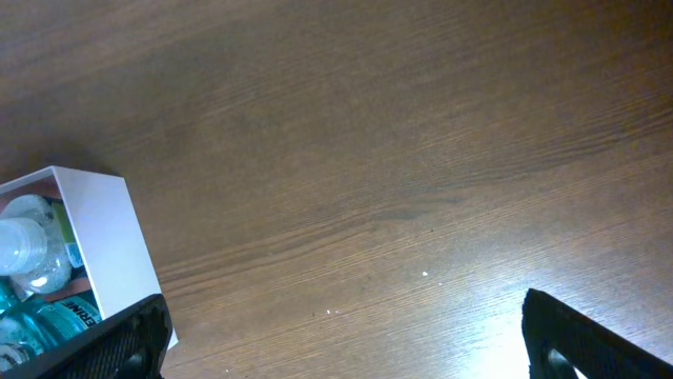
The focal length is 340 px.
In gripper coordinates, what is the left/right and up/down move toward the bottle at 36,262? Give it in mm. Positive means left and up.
(227, -87)
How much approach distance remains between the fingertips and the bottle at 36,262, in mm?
137
